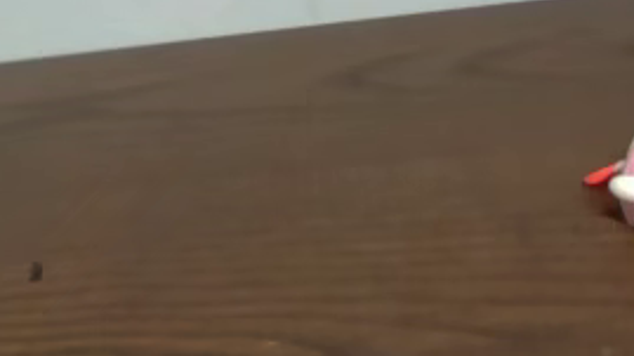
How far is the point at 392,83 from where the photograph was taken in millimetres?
517

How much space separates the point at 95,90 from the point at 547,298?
0.385 metres

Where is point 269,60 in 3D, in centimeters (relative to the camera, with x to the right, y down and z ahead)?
(-3.5, -9.0, 58.0)

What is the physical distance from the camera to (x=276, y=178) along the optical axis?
0.448 m

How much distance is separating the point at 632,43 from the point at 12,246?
0.413 meters

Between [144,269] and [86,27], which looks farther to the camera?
[86,27]

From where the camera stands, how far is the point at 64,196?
46.8 centimetres

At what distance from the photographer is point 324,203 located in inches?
16.47

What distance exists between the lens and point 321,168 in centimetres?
44.7

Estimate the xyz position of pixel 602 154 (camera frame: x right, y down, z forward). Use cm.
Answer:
(15.7, -1.3, 41.5)

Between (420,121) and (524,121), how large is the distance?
63mm

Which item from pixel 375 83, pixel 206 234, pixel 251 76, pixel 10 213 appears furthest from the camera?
pixel 251 76

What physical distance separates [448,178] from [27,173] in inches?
10.67

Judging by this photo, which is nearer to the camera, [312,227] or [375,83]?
[312,227]

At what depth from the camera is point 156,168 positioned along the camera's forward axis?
1.564 feet

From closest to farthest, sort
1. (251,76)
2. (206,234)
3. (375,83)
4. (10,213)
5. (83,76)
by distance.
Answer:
(206,234), (10,213), (375,83), (251,76), (83,76)

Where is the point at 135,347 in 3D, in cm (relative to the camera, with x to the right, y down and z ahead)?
(-8.2, 7.6, 35.4)

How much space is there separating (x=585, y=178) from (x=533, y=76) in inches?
4.61

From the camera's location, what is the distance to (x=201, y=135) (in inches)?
19.71

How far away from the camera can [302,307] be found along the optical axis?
0.357 meters

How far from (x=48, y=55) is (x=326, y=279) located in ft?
1.301

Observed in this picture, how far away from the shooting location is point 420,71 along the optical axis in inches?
20.71

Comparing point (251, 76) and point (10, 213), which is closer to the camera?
point (10, 213)
